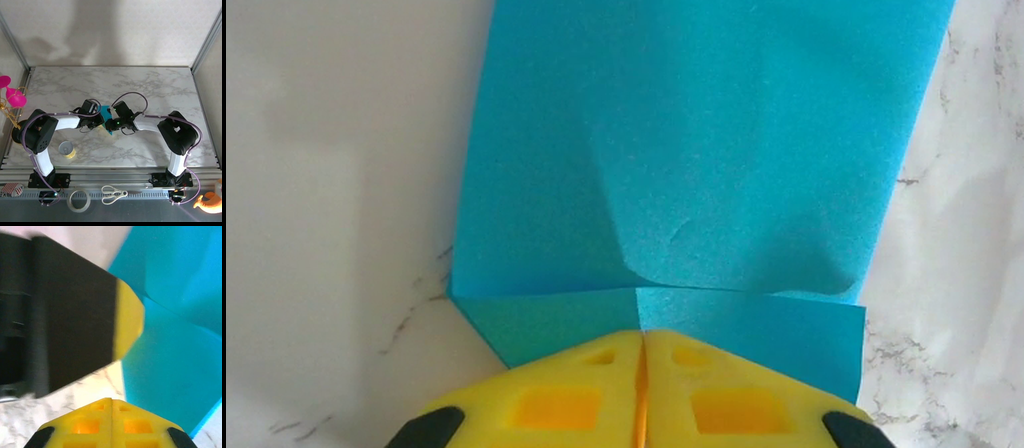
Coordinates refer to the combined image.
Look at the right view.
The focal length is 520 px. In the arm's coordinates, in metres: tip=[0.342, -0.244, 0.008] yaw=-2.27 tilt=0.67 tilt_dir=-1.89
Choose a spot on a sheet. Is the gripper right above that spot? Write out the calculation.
Sheet: at (719, 90)
Going straight down, the gripper lands at: (641, 356)
Offset right in the picture ≈ 0.013 m
Offset up in the picture ≈ 0.048 m
Picture right, in the arm's axes = (cos(yaw), sin(yaw)) = (cos(-2.27), sin(-2.27)) = (-0.644, -0.765)
Picture up, in the arm's axes = (-sin(yaw), cos(yaw)) = (0.765, -0.644)
Move = offset right · picture right + offset up · picture up = 0.013 · (-0.644, -0.765) + 0.048 · (0.765, -0.644) = (0.028, -0.041) m
Target = tip + move = (0.342, -0.244) + (0.028, -0.041) = (0.370, -0.285) m
Length of the move = √(0.028² + (-0.041)²) = 0.050 m
Lined up (within 0.02 m)? 0.050 ≥ 0.02, so no
